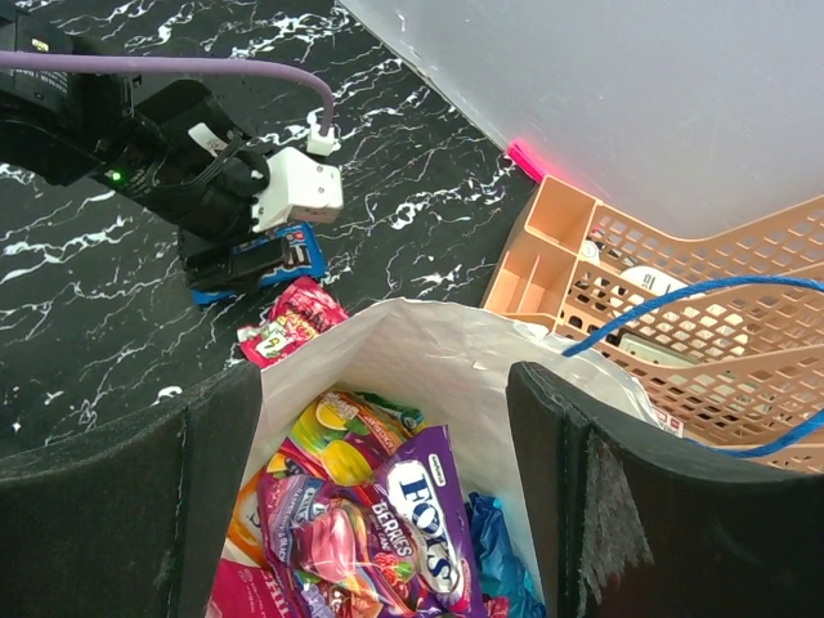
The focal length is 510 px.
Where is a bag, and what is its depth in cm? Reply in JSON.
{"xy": [433, 357], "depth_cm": 30.1}
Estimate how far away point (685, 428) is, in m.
0.55
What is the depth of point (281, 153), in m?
0.39
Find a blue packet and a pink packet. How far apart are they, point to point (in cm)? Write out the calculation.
Blue packet: at (505, 578), depth ≈ 36.5 cm
Pink packet: at (304, 312), depth ≈ 51.2 cm
Gap across the image ≈ 26.2 cm
Depth gap = 51.2 - 36.5 = 14.7 cm
Distance = √(gap across the image² + depth gap²) = √(26.2² + 14.7²) = 30.0 cm
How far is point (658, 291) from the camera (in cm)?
58.9
